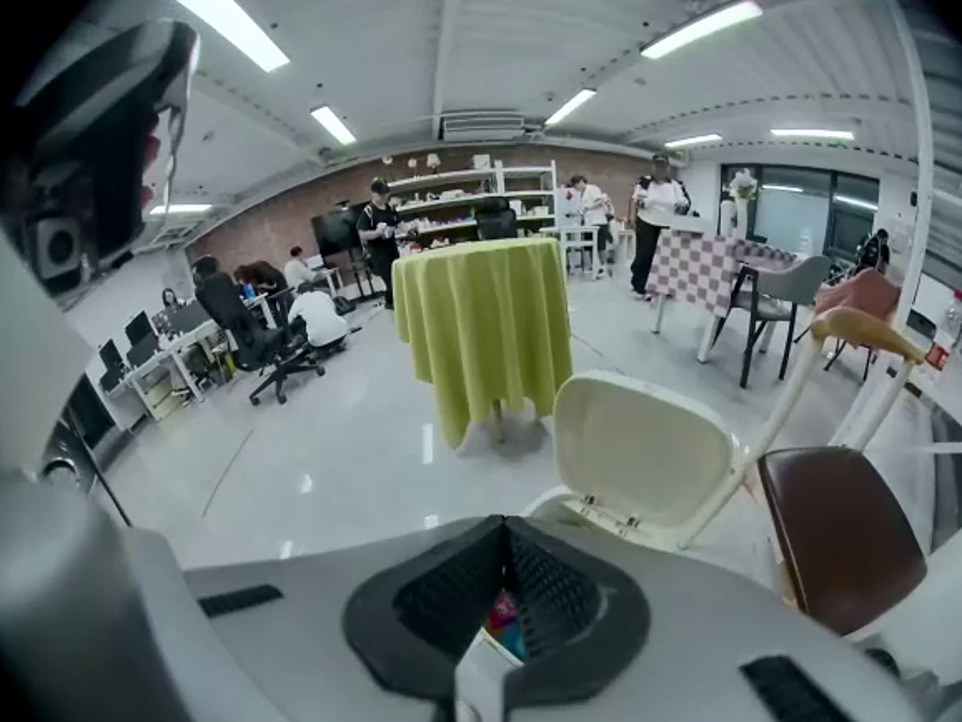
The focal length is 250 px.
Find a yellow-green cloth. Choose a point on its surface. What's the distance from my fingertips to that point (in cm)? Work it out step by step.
Where the fingertips would meet: pixel (495, 513), depth ≈ 10.7 cm
Yellow-green cloth: pixel (481, 315), depth ≈ 71.3 cm
Forward = object depth − fingertip depth = 71.3 − 10.7 = 60.6 cm
Right of the fingertips ≈ -7.7 cm
Down from the fingertips ≈ -28.9 cm
Total distance = √(forward² + right² + down²) = √(60.6² + (-7.7)² + (-28.9)²) = 67.6 cm
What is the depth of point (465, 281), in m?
0.656
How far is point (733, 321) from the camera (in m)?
1.934
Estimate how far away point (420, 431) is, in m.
1.134
